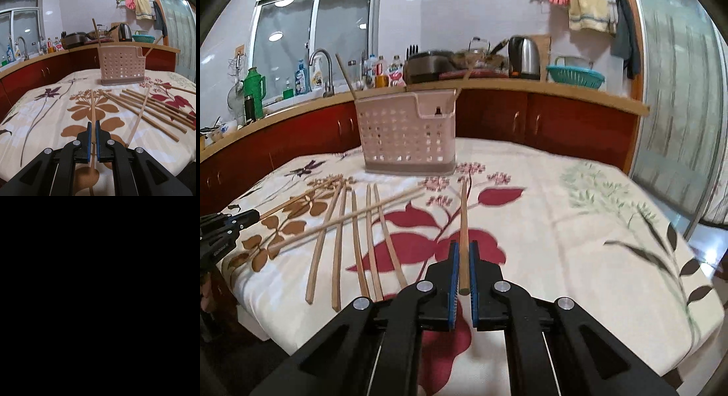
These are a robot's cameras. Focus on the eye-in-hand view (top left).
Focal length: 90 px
<question>Find the depth of the spot at (31, 59). Answer in mm.</question>
<answer>549</answer>
<question>Is the kettle located at (124, 32) at less than 2000mm from the camera? Return a boolean.</question>
<answer>true</answer>
<question>Camera-to-red-fronted kitchen counter located at (46, 71) range, in mm?</question>
<answer>724</answer>
<question>Say the depth of the pink perforated utensil holder located at (121, 66). Answer in mm.</question>
<answer>313</answer>
